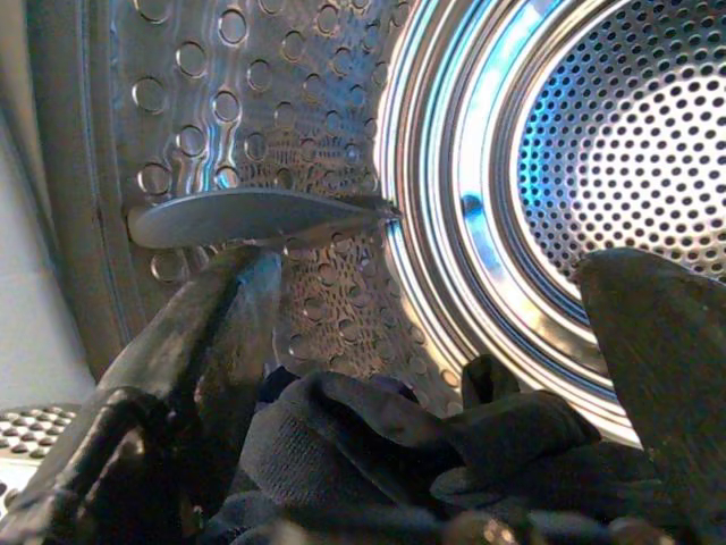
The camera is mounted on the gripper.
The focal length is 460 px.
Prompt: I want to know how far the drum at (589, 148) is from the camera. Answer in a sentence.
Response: The distance from the camera to the drum at (589, 148) is 18.9 inches.

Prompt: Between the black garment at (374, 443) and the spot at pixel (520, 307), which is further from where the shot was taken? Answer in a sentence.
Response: Of the pair the spot at pixel (520, 307) and the black garment at (374, 443), the one farther out is the spot at pixel (520, 307).

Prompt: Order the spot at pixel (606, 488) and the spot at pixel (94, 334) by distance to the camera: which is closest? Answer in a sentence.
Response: Comparing how far the spot at pixel (606, 488) and the spot at pixel (94, 334) are from the camera, the nearer is the spot at pixel (606, 488).

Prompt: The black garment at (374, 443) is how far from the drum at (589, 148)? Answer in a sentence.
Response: distance from the drum at (589, 148) to the black garment at (374, 443) is roughly 18.2 inches

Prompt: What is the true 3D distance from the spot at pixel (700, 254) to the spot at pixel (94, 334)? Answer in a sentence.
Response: The estimated distance from the spot at pixel (94, 334) to the spot at pixel (700, 254) is 20.5 inches.

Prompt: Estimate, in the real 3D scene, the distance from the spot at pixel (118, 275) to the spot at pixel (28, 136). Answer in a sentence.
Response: The actual distance between the spot at pixel (118, 275) and the spot at pixel (28, 136) is close to 3.4 inches.

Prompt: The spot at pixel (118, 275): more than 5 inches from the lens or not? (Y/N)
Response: Y.

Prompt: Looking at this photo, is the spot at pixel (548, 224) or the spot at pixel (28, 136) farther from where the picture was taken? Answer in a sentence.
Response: Between the spot at pixel (548, 224) and the spot at pixel (28, 136), the one lying at greater depth is the spot at pixel (548, 224).

